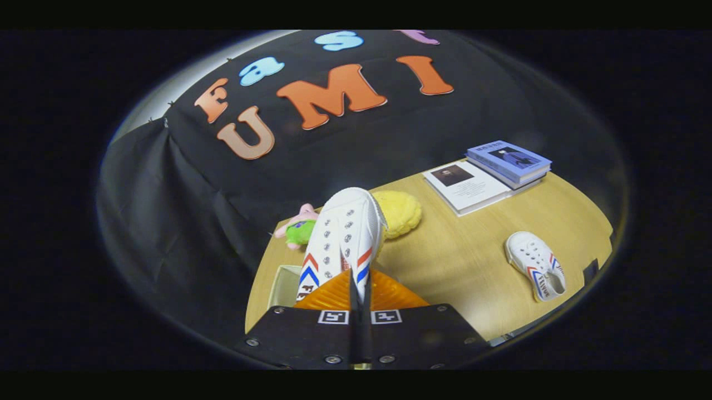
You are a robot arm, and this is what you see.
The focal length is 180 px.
- d(the yellow plush toy at (399, 214), the point at (253, 107)): 30 in.
- the storage box at (283, 284) depth (from camera): 11 in.
- measured depth of the white canvas shoe at (345, 233): 6 in.
